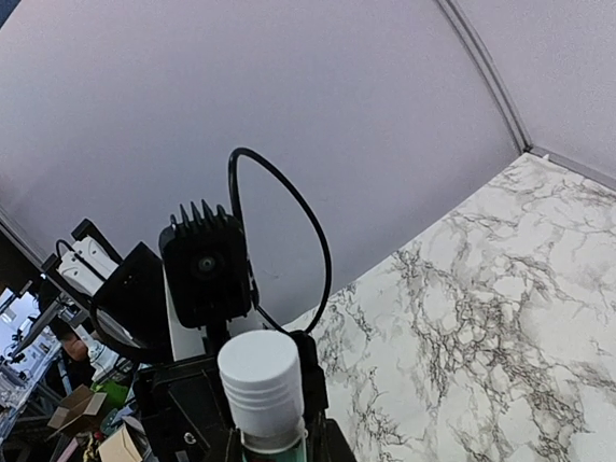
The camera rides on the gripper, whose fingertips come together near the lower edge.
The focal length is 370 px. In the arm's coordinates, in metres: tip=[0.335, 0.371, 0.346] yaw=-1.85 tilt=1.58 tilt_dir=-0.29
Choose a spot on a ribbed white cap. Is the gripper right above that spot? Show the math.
Ribbed white cap: pixel (262, 379)
Where the gripper would land: (266, 444)
Error right in the image ~ 0.016 m
Error up in the image ~ -0.003 m
Image right, in the arm's axes = (cos(yaw), sin(yaw)) = (cos(-1.85), sin(-1.85)) = (-0.276, -0.961)
Image up, in the arm's axes = (-sin(yaw), cos(yaw)) = (0.961, -0.276)
Move = error right * image right + error up * image up = 0.016 * (-0.276, -0.961) + (-0.003) * (0.961, -0.276) = (-0.007, -0.015) m
Target = tip + move = (0.335, 0.371) + (-0.007, -0.015) = (0.328, 0.356) m
Distance to move = sqrt((-0.007)**2 + (-0.015)**2) = 0.017 m
Lined up (within 0.02 m)? 0.017 < 0.02, so yes
